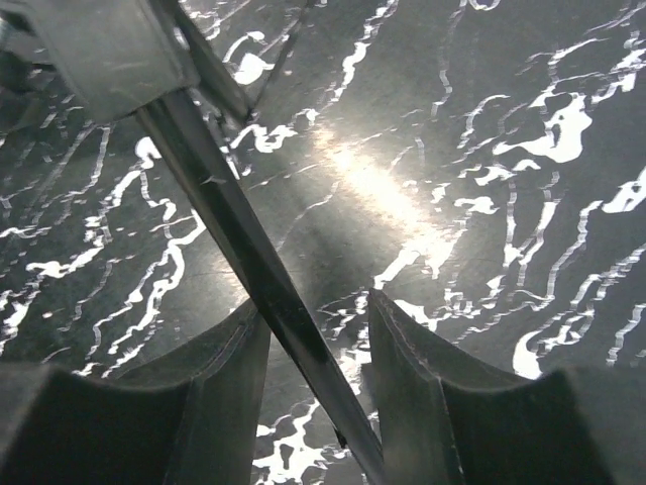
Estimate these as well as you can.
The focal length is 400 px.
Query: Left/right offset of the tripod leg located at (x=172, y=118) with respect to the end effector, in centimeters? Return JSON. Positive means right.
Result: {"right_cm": -3.2}
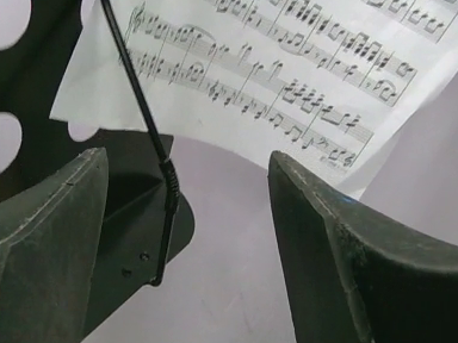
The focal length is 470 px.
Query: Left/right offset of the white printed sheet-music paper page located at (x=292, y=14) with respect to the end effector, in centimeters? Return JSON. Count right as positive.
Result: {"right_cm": 5.2}
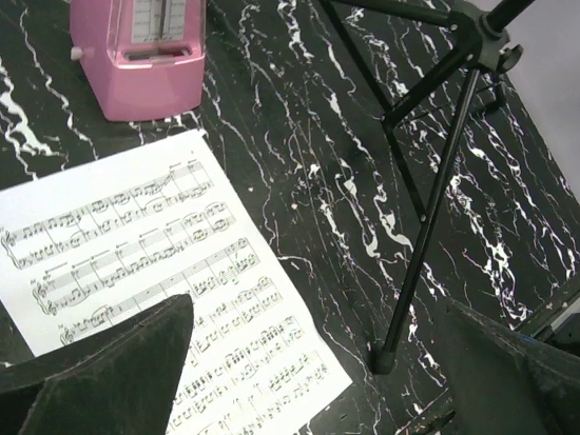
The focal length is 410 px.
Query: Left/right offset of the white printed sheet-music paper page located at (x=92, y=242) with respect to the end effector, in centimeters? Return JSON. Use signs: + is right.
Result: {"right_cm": -18.5}
